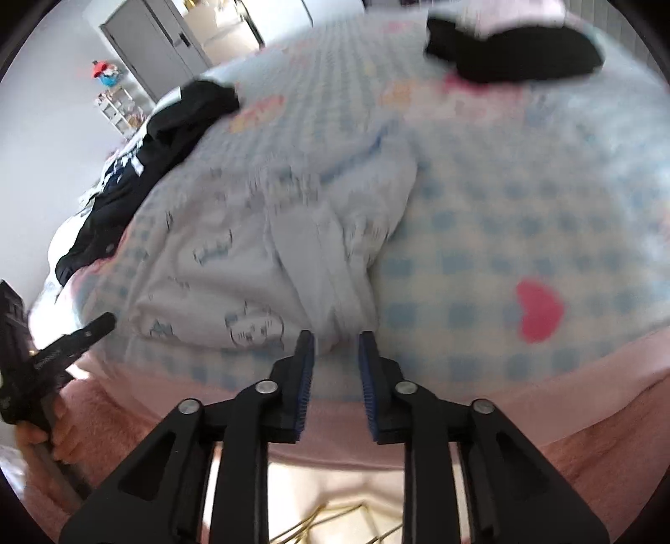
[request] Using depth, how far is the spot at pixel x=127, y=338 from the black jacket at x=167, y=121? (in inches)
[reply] 16.7 inches.
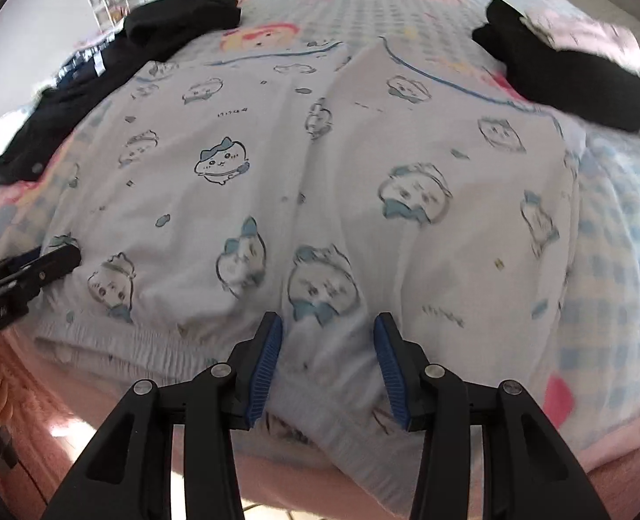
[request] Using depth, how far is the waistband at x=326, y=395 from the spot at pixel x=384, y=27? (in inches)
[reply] 16.4 inches.
